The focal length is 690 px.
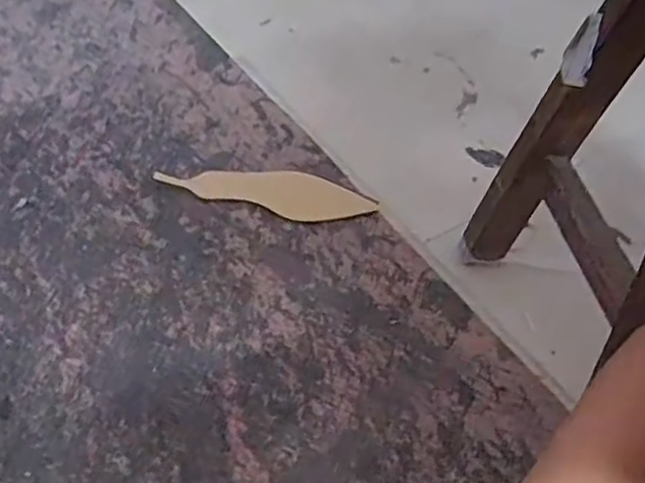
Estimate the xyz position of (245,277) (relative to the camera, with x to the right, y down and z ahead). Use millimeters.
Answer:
(-84, 40, 761)

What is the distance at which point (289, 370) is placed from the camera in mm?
681

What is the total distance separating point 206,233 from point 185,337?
143 mm

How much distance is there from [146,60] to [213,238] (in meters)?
0.368

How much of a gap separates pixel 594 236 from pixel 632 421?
0.766 feet

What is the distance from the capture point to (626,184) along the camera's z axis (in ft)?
3.484

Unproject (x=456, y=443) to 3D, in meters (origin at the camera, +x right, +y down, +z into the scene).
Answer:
(0.126, 0.189, 0.639)

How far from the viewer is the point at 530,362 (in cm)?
70.3

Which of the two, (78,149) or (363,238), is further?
(78,149)

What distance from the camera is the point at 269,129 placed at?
3.065ft

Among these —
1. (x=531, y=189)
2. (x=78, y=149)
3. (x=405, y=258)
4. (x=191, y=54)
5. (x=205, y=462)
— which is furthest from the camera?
(x=191, y=54)

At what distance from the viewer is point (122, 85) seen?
0.984m

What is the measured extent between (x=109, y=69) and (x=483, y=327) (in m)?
0.659

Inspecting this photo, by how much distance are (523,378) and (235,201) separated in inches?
15.23

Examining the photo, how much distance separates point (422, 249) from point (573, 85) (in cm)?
28.5

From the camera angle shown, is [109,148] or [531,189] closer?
[531,189]

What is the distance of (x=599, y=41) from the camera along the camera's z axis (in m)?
0.531

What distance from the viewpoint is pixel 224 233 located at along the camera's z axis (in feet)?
2.646

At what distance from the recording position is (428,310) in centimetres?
73.7

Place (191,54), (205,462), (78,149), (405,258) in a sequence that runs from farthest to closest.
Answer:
1. (191,54)
2. (78,149)
3. (405,258)
4. (205,462)

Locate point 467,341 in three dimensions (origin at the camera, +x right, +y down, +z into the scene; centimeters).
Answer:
(15.1, 10.5, 71.5)

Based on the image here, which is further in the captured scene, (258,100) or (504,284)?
(258,100)

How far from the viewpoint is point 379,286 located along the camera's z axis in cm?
75.6
